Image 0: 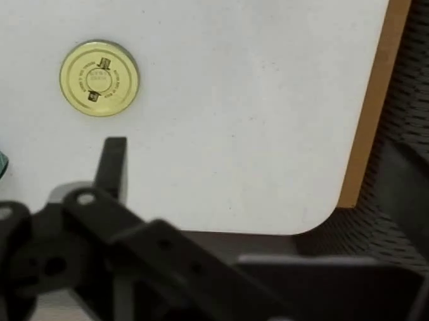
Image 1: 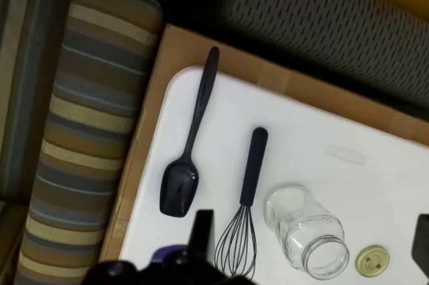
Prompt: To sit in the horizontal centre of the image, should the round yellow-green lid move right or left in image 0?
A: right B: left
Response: A

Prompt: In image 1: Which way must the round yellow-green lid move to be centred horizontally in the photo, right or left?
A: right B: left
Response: B

